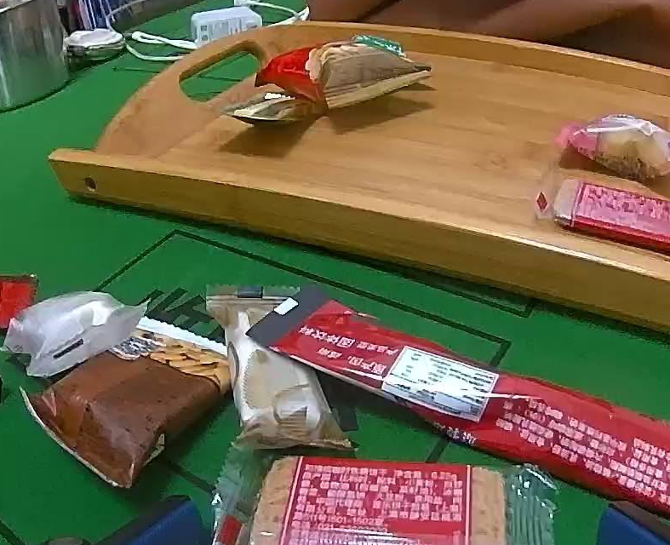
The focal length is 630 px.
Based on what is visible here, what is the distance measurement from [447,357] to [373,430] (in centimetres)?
3.0

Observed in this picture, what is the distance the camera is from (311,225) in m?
0.25

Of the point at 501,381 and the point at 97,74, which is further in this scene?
the point at 97,74

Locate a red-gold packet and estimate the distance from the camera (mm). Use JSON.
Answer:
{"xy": [344, 71], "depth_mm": 324}

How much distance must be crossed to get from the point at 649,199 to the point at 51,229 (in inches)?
11.11

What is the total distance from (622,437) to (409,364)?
63 millimetres

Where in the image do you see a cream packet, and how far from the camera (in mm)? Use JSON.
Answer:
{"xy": [275, 387], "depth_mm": 174}

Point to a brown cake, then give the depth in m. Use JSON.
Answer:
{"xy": [129, 416], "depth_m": 0.169}

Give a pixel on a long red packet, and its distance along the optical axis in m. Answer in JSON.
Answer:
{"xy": [521, 421], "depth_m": 0.163}

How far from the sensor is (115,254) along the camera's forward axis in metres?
0.27

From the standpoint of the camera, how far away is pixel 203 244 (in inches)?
10.73

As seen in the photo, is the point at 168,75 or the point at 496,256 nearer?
the point at 496,256

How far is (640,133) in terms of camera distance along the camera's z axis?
264 millimetres

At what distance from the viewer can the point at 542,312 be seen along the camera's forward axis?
0.22 metres

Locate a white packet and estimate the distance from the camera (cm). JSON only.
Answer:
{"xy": [70, 326], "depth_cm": 19.2}

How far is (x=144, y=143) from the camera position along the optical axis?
12.85 inches

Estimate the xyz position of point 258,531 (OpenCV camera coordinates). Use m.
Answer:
(-0.020, 0.064, 0.149)

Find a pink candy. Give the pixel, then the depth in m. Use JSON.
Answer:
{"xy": [625, 144], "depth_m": 0.268}

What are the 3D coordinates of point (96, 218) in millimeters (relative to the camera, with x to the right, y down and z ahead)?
(-120, -29, 303)

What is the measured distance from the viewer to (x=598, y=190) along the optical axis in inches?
9.99

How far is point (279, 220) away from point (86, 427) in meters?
0.12

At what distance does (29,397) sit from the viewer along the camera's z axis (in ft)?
0.58

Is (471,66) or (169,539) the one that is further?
(471,66)
